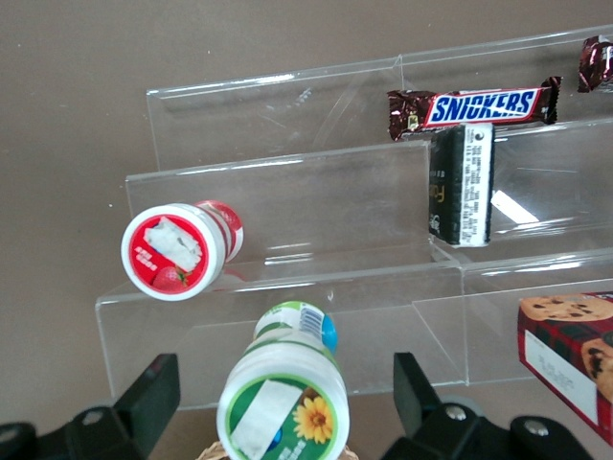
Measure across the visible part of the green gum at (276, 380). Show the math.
Physical span ≈ 4.8 cm
Endpoints: (227, 380), (343, 380)
Span in pixels = 343 − 227 = 116 px
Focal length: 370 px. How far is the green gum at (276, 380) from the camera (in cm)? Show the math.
Depth = focal length × physical span / span in pixels = 370 × 4.8 / 116 = 15.3 cm
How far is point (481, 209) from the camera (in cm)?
22.5
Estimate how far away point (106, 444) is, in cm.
8.5
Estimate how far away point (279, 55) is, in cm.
35.2
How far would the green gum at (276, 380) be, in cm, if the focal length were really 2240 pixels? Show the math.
Depth = focal length × physical span / span in pixels = 2240 × 4.8 / 116 = 92.7 cm
